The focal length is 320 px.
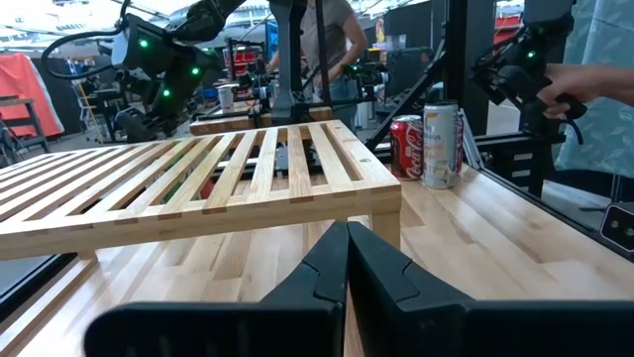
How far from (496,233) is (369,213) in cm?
32.5

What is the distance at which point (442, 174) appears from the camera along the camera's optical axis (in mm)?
595

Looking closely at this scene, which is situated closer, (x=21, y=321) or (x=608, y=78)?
(x=21, y=321)

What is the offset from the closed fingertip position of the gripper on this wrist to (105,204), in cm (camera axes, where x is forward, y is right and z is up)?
(11.2, -15.9, 0.3)

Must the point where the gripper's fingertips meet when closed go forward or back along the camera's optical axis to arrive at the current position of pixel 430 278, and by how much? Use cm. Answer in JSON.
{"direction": "back", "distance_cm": 4.3}

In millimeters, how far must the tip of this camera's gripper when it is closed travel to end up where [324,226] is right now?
408

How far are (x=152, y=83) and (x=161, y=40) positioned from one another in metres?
0.074

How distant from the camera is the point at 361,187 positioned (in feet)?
0.674

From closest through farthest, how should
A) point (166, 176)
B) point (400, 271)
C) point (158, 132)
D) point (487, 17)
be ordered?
point (400, 271), point (166, 176), point (158, 132), point (487, 17)

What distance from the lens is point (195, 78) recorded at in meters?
0.522

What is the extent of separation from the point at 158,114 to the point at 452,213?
1.656ft

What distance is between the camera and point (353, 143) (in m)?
0.312

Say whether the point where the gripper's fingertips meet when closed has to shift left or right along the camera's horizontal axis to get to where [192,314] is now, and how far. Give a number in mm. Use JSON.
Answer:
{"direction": "left", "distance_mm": 24}

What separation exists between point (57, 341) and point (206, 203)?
28.6cm

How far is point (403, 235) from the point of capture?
46.8 centimetres

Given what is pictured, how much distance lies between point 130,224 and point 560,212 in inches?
21.88

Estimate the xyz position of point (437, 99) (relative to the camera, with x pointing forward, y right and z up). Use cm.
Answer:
(73.5, 27.2, 18.7)

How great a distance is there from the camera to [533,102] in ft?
1.450

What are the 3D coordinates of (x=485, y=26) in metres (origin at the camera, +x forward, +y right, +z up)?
(2.922, 1.535, 1.425)

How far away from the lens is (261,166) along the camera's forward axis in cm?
27.4

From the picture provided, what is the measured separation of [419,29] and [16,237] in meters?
4.030

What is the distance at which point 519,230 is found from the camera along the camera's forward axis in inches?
17.66

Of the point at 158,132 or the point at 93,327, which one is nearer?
the point at 93,327

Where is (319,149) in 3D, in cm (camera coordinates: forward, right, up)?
(30.2, 0.0, 3.0)

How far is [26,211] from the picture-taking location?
0.224 meters

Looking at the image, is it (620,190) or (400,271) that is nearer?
(400,271)

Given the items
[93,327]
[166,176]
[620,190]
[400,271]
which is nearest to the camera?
[93,327]
